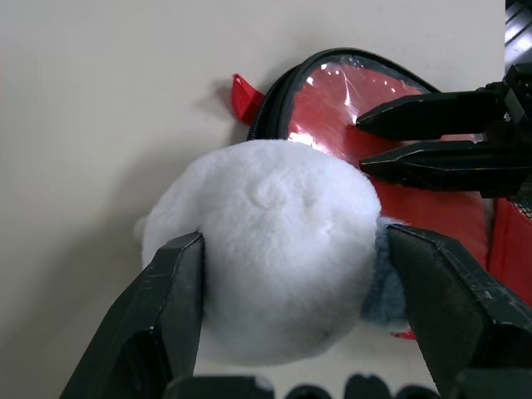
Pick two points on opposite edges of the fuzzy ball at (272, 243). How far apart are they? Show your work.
True size ≈ 6.8 cm
Endpoints: (243, 142), (305, 358)
Size in pixels = √((305 - 243)² + (358 - 142)²) = 225 px
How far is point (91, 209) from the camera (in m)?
0.130
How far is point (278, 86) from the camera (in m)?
0.176
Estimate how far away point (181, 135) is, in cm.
15.9
